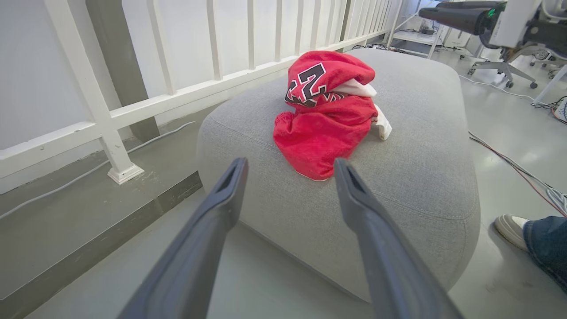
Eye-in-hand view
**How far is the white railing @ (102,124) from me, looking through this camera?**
51.1 centimetres.

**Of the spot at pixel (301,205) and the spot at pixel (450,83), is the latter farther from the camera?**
Yes.

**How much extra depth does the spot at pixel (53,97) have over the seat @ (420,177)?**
27.3 centimetres.

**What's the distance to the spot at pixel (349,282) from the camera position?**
37.5 centimetres.

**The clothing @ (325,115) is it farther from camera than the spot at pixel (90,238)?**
No.

